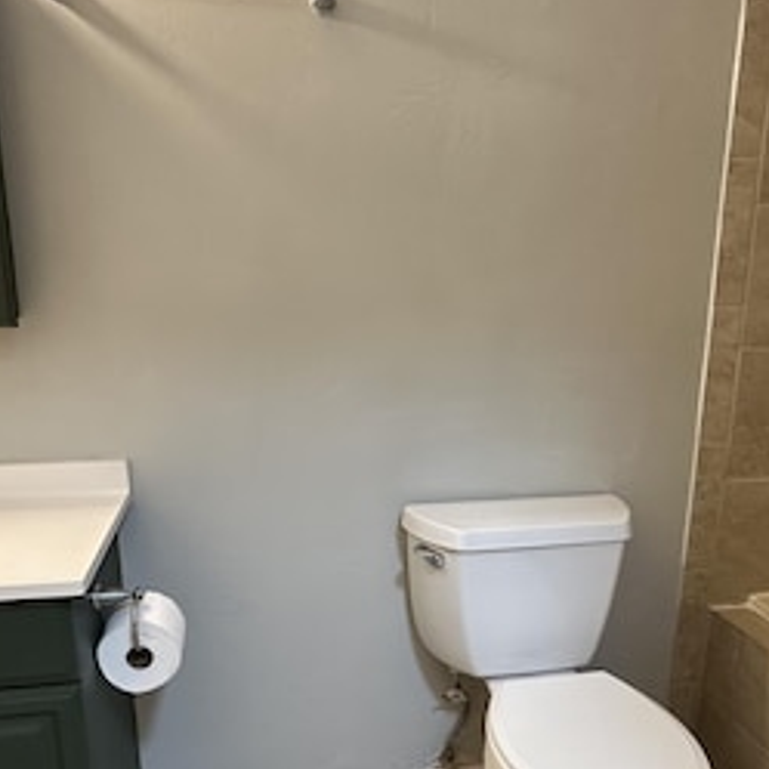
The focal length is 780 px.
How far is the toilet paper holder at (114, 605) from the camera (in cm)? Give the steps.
Edges: (124, 590), (134, 669)
Real span ≈ 13.2 cm
Apparent span = √((134 - 124)² + (669 - 590)²) = 80 px
Distance = focal length · real span / apparent span = 780 · 13.2 / 80 = 128.7 cm
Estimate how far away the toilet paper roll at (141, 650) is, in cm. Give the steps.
Edges: (141, 590), (141, 697)
Real span ≈ 17.6 cm
Apparent span = 697 - 590 = 107 px
Distance = focal length · real span / apparent span = 780 · 17.6 / 107 = 128.3 cm
